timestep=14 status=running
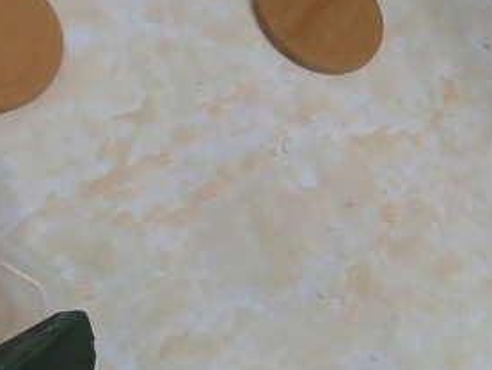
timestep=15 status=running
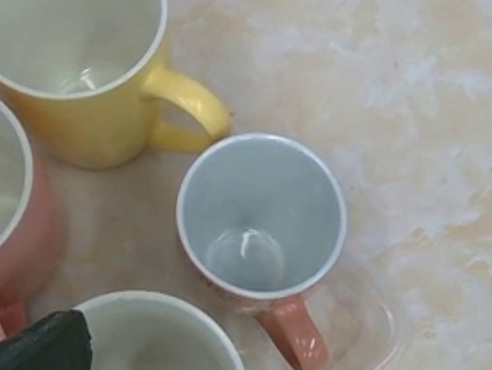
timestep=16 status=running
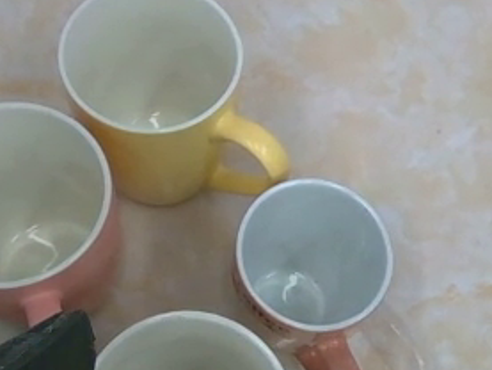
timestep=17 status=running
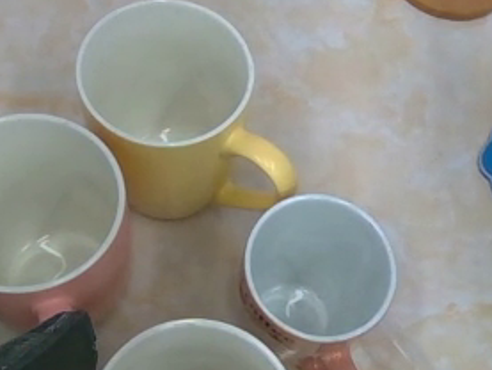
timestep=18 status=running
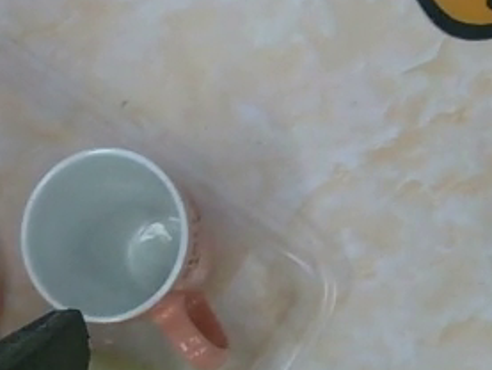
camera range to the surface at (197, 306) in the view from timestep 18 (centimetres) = 35.2
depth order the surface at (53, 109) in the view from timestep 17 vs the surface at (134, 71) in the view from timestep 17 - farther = surface at (53, 109) in the view from timestep 17
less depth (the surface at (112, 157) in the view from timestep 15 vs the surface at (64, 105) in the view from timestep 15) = surface at (64, 105) in the view from timestep 15
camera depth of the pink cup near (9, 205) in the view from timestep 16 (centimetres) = 38.4
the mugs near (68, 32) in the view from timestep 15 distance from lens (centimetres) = 39.0
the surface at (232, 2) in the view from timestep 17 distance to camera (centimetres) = 50.8
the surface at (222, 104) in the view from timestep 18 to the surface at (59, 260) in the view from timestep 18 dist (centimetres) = 12.1
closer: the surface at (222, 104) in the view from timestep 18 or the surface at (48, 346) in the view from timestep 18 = surface at (48, 346) in the view from timestep 18
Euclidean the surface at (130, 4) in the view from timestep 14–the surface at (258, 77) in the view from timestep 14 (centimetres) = 8.4
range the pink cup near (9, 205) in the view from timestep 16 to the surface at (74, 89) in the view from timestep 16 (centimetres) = 8.1
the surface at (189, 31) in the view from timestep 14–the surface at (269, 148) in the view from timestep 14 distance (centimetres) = 8.5
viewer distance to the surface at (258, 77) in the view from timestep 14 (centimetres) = 46.5
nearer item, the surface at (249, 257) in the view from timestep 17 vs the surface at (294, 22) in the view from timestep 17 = surface at (249, 257) in the view from timestep 17
